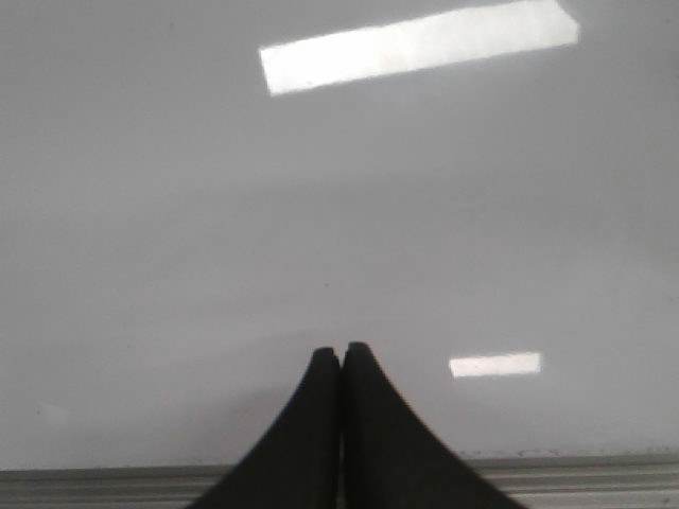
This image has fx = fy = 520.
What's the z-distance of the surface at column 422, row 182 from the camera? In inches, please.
About 6.5 inches from the camera.
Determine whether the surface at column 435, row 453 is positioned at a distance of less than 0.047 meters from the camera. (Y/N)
N
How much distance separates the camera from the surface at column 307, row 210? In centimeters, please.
The depth is 17.0 centimeters.
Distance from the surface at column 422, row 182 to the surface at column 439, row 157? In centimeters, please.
That's roughly 1.0 centimeters.
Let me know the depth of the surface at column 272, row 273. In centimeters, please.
17.1 centimeters.
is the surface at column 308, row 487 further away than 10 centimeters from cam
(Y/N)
N
